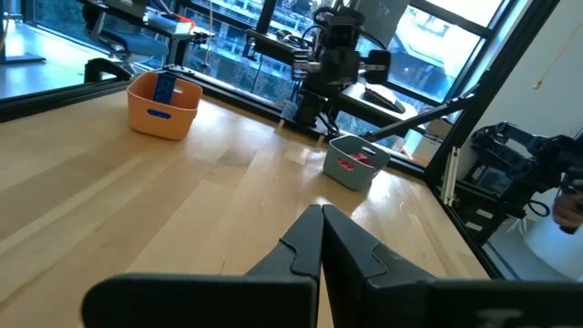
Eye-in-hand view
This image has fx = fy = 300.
Estimate how far from the lens the point at x=140, y=162 is. Measure in cm. Format: JSON

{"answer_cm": 39.2}

In terms of depth, which comes first from the camera: the point at x=536, y=125 or the point at x=212, y=178? Format: JSON

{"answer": "point at x=212, y=178"}

Along the viewing direction, how far away is the point at x=497, y=117, in cm? Format: JSON

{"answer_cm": 293.6}

Figure out whether the point at x=216, y=175 or the point at x=534, y=119 is nearer the camera. Format: JSON

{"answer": "point at x=216, y=175"}

